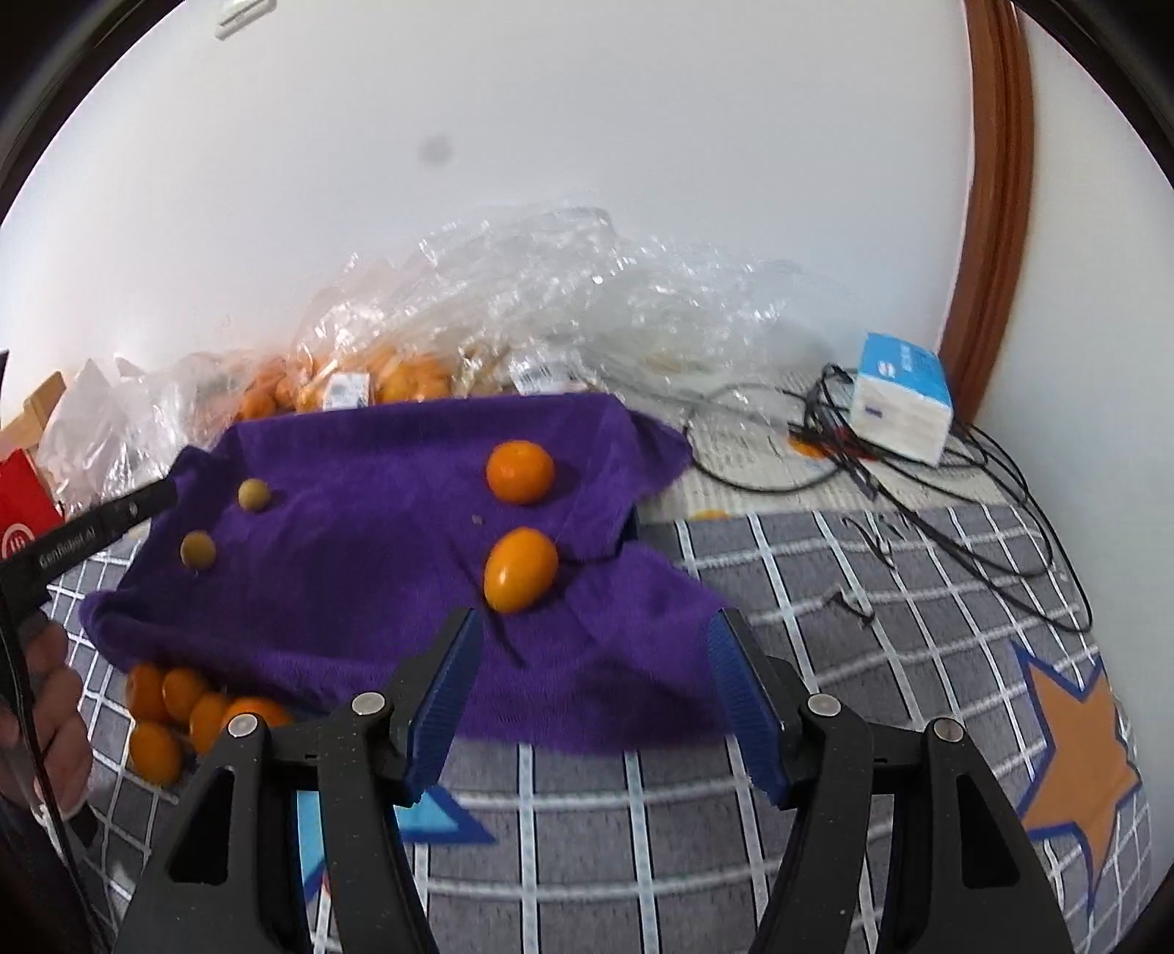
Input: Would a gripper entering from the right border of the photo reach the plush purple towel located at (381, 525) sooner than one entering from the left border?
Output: no
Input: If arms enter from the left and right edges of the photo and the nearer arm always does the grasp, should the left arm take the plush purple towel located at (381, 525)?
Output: yes
